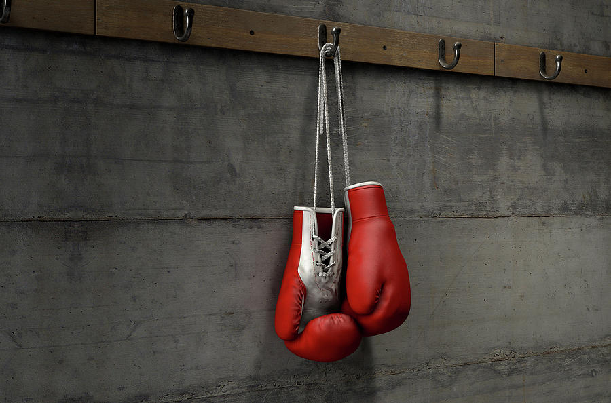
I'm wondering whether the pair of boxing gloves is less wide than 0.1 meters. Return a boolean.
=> false
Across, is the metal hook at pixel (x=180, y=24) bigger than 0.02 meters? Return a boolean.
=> true
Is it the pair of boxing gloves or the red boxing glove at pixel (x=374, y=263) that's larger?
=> The pair of boxing gloves is the bigger object.
